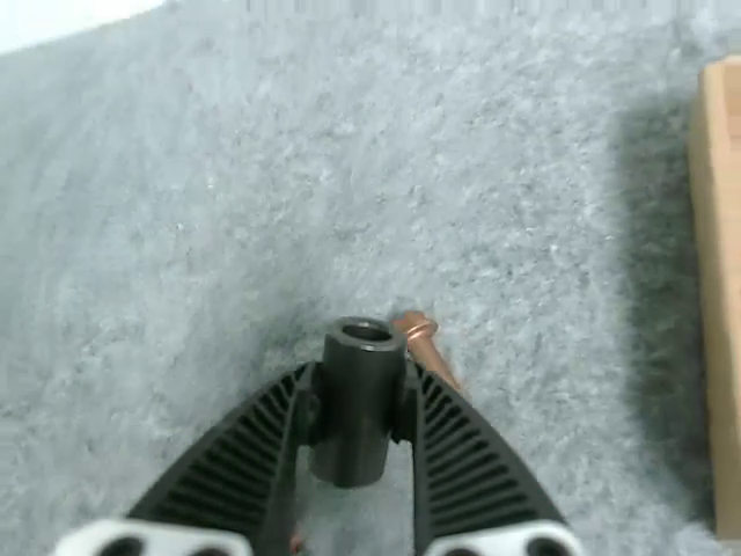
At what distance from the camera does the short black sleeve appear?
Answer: approx. 11.1 cm
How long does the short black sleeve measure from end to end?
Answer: approx. 3.7 cm
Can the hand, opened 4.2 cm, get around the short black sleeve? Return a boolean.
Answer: true
